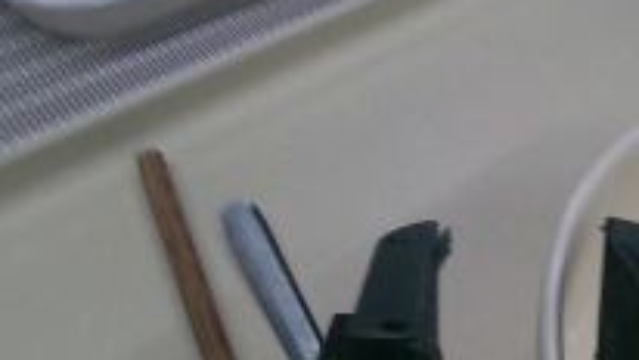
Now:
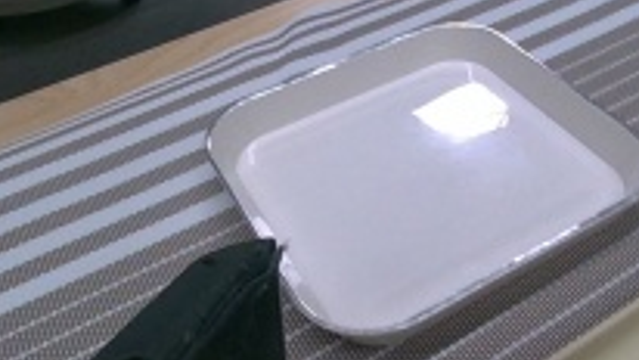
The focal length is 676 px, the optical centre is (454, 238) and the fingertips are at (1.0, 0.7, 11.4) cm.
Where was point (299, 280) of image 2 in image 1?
out of view
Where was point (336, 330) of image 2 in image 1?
[16, 1]
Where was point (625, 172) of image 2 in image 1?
out of view
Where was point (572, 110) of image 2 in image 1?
out of view
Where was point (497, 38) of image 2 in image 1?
out of view
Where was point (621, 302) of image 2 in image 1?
out of view
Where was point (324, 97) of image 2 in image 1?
out of view
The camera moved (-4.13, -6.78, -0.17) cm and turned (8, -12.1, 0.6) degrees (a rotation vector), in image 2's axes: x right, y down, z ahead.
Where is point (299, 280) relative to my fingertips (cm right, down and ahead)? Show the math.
In image 1: out of view, so can't triangulate
Depth by eye ≈ 25.3 cm
Right of the camera = (x - centre x) · depth / focal length = (299 - 454) · 25.3 / 676 = -5.8 cm
Down from the camera = (y - centre y) · depth / focal length = (280 - 238) · 25.3 / 676 = 1.6 cm
From the fingertips = (right, down, depth) - fingertips = (-5.8, 1.6, 25.3) - (1.0, 0.7, 11.4) = (-6.8, 0.9, 13.9) cm
Would closing now pinch that exact spot? no
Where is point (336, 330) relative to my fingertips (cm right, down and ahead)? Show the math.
In image 1: (16, 1)
Lens distortion: small
Without the rotation = (16, 1) rotated by (-8, 12.1, -0.6) degrees = (206, 124)
Disparity in y = 124 - 330 = -206 px
Pixels from centre = 124 - 238 = -114 px
Depth = (focal length · move down - pixels from centre · move ahead) / disparity = (676 · (-6.78) - (-114) · (-0.17)) / (-206) = (-4583.28 - 19.38) / (-206) = -4602.66 / (-206) = 22.3 cm
Right of the camera = (x - centre x) · depth / focal length = (336 - 454) · 22.3 / 676 = -3.9 cm
Down from the camera = (y - centre y) · depth / focal length = (330 - 238) · 22.3 / 676 = 3.0 cm
From the fingertips = (right, down, depth) - fingertips = (-3.9, 3.0, 22.3) - (1.0, 0.7, 11.4) = (-4.9, 2.3, 10.9) cm
Would closing now pinch that exact spot? no
